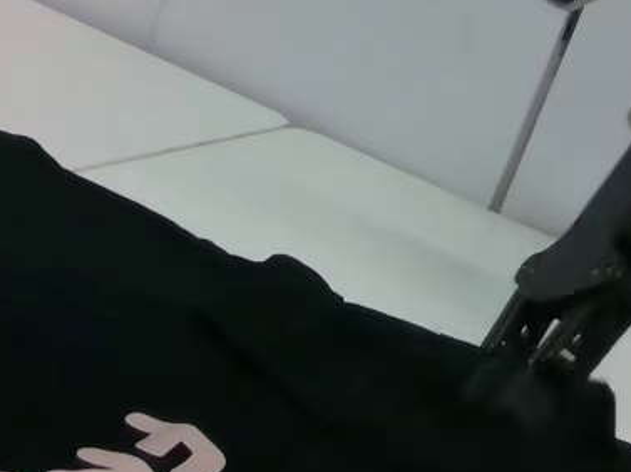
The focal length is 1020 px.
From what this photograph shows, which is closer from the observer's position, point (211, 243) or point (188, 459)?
point (188, 459)

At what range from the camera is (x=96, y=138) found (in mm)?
724

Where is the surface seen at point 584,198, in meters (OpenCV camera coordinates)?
(0.230, -0.032, 0.869)

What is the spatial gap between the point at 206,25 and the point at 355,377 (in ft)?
1.839

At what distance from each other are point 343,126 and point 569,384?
47.6 cm

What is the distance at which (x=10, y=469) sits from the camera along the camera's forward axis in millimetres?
364

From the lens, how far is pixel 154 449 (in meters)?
0.403

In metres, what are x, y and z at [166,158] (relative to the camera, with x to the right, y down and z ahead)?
(-0.107, -0.056, 0.732)

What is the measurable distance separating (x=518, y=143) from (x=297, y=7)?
0.784ft

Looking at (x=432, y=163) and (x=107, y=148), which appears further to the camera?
(x=432, y=163)

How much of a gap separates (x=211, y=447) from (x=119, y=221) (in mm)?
211

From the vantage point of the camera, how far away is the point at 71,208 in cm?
58.8

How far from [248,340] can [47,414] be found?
0.411 feet

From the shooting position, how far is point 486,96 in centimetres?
88.4

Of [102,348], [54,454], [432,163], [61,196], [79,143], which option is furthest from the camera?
[432,163]

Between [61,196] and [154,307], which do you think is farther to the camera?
[61,196]

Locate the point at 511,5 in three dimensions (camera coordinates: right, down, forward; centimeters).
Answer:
(16.6, -19.6, 85.9)

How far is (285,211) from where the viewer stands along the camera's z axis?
714 mm

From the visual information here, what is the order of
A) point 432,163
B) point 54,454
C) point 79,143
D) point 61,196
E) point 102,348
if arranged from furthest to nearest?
point 432,163 → point 79,143 → point 61,196 → point 102,348 → point 54,454

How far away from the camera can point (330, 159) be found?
2.869ft

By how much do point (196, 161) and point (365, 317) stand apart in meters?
0.251

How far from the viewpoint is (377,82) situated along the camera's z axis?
920 mm

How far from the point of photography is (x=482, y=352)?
0.537m
